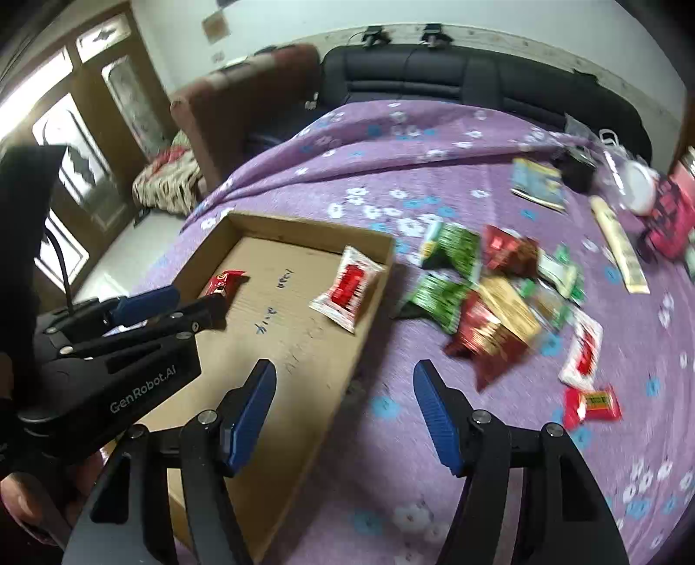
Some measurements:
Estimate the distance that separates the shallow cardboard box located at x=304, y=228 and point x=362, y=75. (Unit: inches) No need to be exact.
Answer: The distance separating the shallow cardboard box located at x=304, y=228 and point x=362, y=75 is roughly 53 inches.
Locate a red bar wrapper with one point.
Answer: x=223, y=281
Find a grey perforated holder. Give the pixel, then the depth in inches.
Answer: I don't see a grey perforated holder.
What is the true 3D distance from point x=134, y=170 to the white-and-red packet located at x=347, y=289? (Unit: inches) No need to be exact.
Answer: Point x=134, y=170 and the white-and-red packet located at x=347, y=289 are 123 inches apart.
